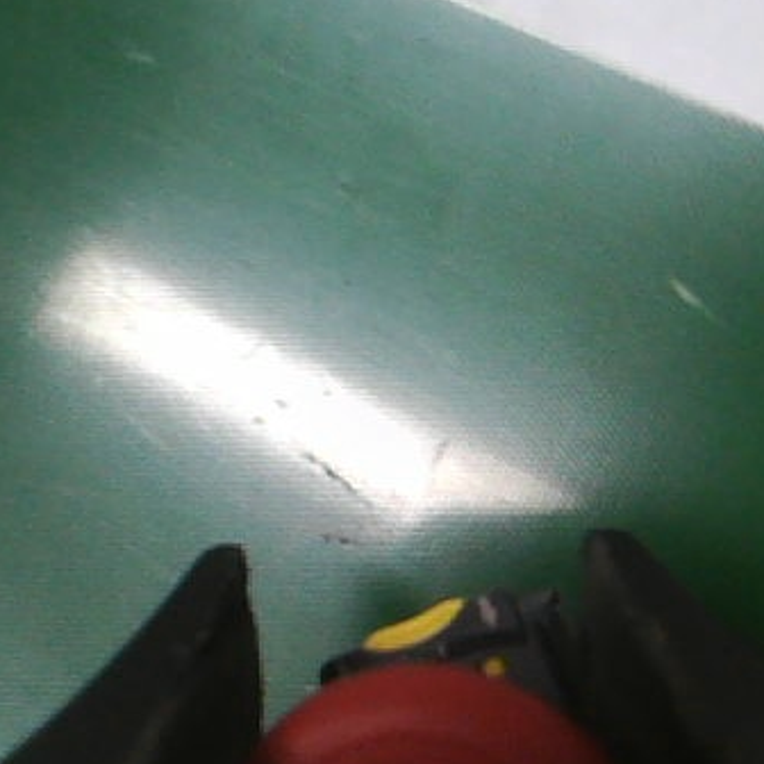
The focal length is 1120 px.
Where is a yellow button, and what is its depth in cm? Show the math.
Location: (430, 621)
Opposite edges: (370, 650), (463, 607)
Size in the image = sqrt((463 - 370)^2 + (650 - 607)^2) = 102 px
Real size: about 1.1 cm
Depth = focal length * real size / size in the image = 1120 * 1.1 / 102 = 12.1 cm
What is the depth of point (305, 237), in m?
0.180
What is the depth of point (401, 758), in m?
0.091
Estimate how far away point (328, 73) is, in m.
0.185
